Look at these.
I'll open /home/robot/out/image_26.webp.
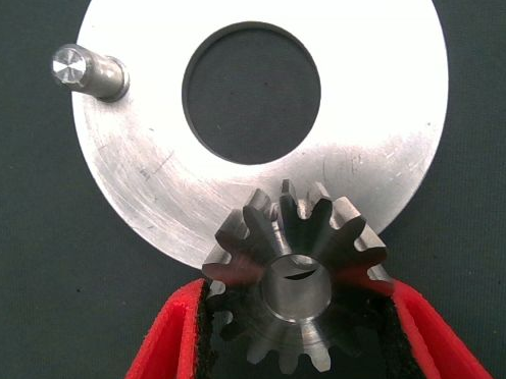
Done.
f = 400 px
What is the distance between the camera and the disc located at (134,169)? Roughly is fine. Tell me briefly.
Around 15 centimeters.
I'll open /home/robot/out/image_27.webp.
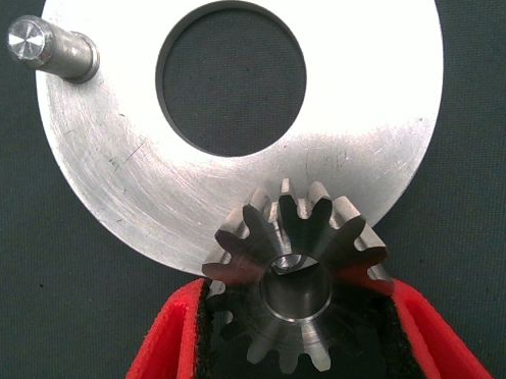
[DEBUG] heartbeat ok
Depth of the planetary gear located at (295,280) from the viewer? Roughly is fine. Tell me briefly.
Close to 9 centimeters.
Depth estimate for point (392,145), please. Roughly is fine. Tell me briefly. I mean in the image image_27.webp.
It's 13 centimeters away.
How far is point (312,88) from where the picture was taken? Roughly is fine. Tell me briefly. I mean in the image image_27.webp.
13 centimeters or so.
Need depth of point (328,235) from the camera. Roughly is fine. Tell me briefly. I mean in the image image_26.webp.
Approximately 8 centimeters.
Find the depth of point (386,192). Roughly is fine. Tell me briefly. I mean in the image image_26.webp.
Point (386,192) sits about 14 centimeters away.
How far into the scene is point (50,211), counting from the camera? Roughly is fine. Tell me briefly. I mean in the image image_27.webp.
About 15 centimeters from the camera.
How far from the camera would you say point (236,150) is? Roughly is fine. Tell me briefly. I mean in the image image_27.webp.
Its depth is about 14 centimeters.
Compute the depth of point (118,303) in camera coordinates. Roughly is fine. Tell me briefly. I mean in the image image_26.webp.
Looks like 16 centimeters.
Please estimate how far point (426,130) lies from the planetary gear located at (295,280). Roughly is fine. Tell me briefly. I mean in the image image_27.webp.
Roughly 7 centimeters in a straight line.
